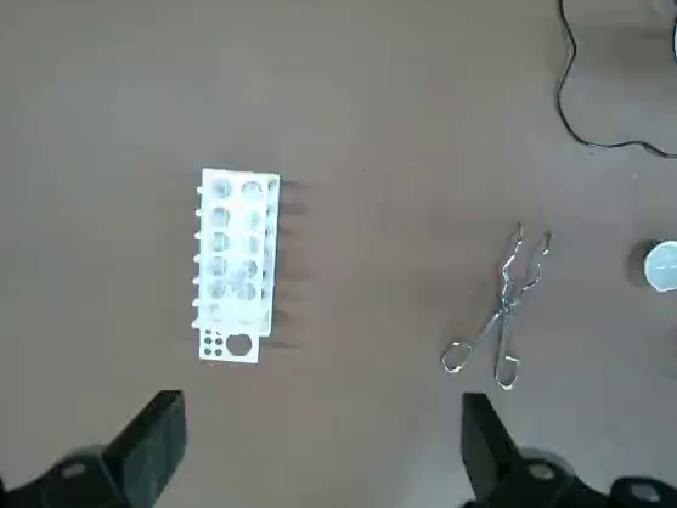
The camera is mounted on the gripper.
> Using depth, how far is pixel <181, 136> from pixel <639, 39>? (in cm) Leave out the unit.
59.8
> Please report the distance between the lens and pixel <306, 158>. (in cm) Leave out the unit.
61.4
> Give the pixel coordinates of the white test-tube rack. It may not be in the frame, in which case answer "can't see it".
<237, 265>
